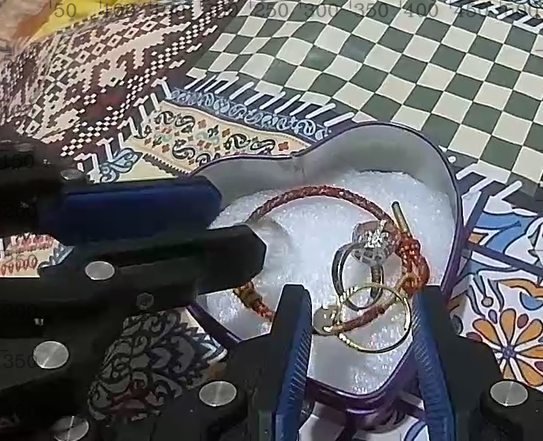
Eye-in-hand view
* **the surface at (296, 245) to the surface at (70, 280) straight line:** 0.079 m
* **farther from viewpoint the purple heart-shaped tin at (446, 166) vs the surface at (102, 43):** the surface at (102, 43)
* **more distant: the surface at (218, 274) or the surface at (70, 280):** the surface at (218, 274)
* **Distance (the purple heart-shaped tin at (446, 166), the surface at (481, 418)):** 0.101 m
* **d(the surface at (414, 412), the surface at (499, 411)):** 0.076 m
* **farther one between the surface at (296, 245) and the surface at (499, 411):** the surface at (296, 245)
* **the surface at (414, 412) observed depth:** 0.141 m
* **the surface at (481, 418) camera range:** 0.072 m
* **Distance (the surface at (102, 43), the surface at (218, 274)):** 0.251 m
